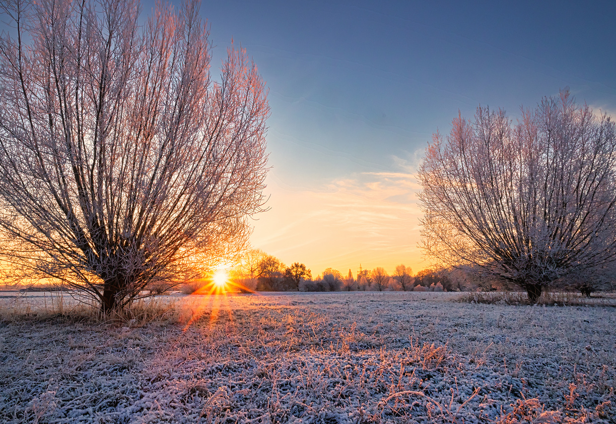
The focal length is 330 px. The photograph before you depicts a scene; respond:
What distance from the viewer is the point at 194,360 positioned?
376 cm

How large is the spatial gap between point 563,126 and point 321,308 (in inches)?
378

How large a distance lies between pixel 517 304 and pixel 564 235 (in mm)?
2694

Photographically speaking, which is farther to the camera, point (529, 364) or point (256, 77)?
point (256, 77)

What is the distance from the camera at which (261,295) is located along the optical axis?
1498cm

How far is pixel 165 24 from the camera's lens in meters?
5.56

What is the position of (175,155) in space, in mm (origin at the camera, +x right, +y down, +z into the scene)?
(-2181, -940, 5339)

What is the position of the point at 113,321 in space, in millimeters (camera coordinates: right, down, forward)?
(-3320, 1858, 5643)

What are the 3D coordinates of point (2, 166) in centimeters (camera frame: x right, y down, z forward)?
(-444, -66, 469)

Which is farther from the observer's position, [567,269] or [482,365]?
[567,269]

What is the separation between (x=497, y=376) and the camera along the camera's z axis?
341 centimetres

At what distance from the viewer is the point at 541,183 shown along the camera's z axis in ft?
35.2

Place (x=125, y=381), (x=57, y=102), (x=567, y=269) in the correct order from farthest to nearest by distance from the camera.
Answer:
(x=567, y=269)
(x=57, y=102)
(x=125, y=381)

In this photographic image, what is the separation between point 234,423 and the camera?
2539 mm

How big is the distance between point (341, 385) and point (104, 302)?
15.9 feet

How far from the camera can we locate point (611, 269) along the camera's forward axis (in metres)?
12.5

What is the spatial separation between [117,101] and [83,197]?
1.64 meters

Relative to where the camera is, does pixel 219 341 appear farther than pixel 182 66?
No

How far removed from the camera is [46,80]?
197 inches

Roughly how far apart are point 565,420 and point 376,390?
141cm

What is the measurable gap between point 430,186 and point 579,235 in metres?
4.76

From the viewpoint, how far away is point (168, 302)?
8593mm

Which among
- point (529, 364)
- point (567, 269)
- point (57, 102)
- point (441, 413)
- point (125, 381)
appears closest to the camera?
point (441, 413)
